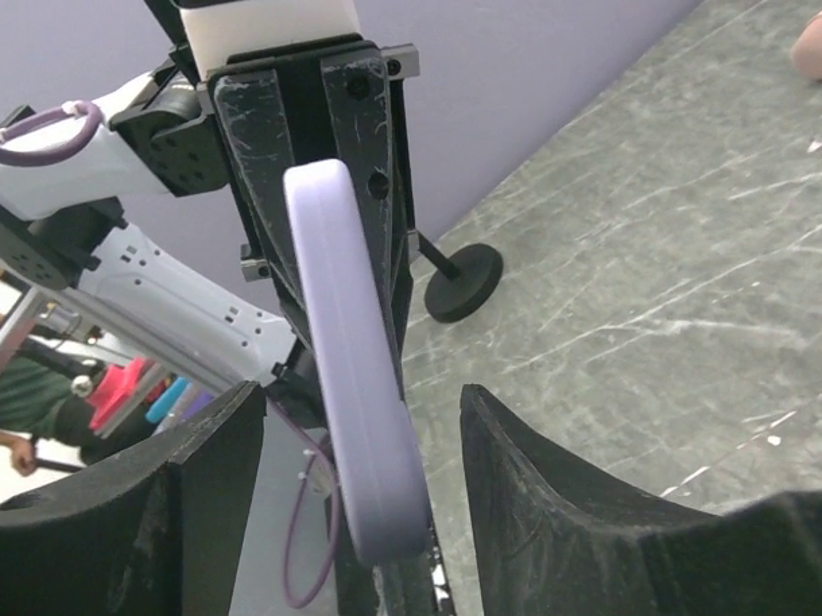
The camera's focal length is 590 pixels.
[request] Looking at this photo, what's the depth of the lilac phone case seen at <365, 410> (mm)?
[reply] The lilac phone case seen at <365, 410> sits about 92 mm away.
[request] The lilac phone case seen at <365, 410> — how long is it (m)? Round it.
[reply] About 0.07 m, I think.
